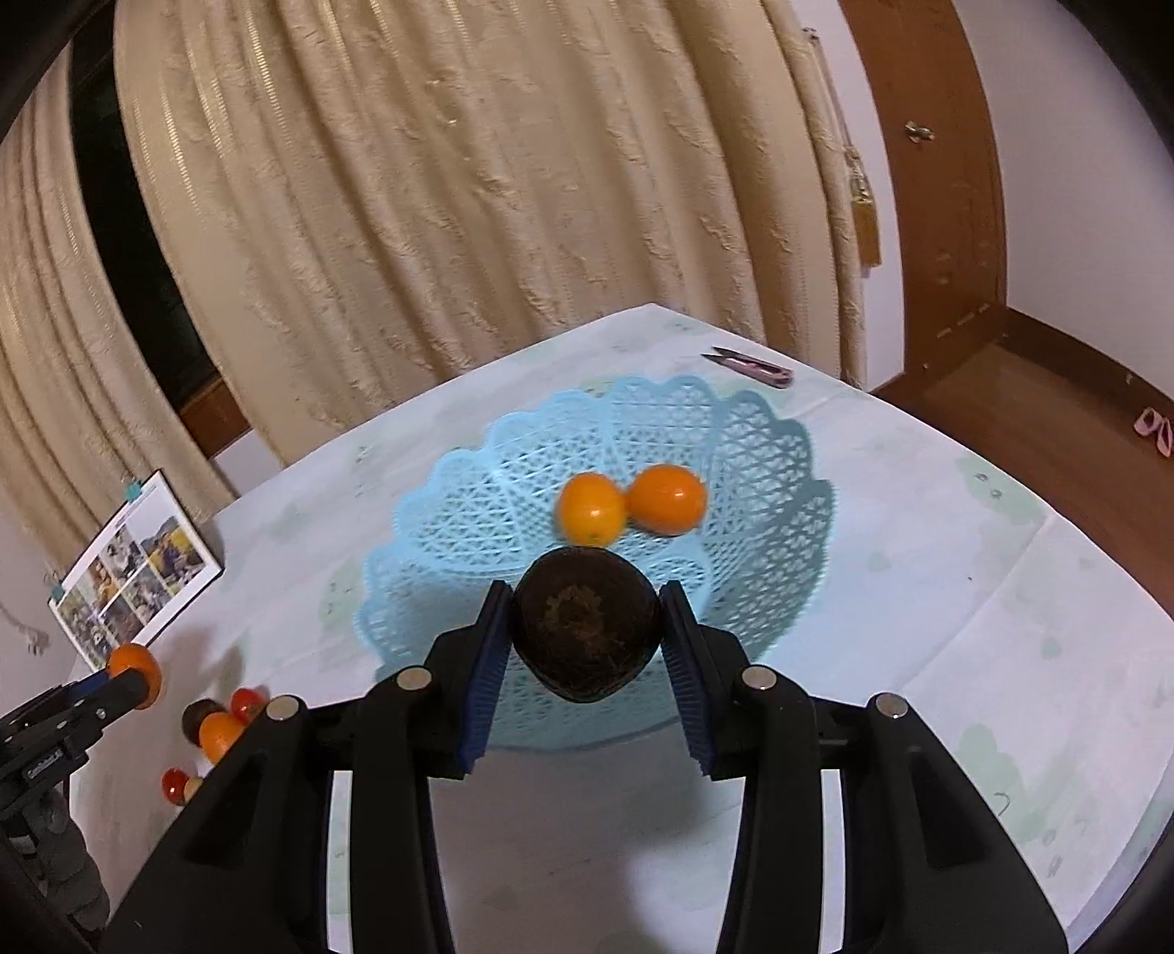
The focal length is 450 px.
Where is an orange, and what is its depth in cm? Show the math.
Location: (666, 494)
Endpoints: (628, 490), (705, 509)
Size in pixels = sqrt((705 - 628)^2 + (509 - 490)^2) = 79 px
True size: about 4.0 cm
Depth = focal length * true size / size in pixels = 450 * 4.0 / 79 = 22.8 cm
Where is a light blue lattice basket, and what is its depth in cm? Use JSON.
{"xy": [478, 521], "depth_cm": 26.1}
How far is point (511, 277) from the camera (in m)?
0.638
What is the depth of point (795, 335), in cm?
80.8
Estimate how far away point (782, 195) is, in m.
0.643
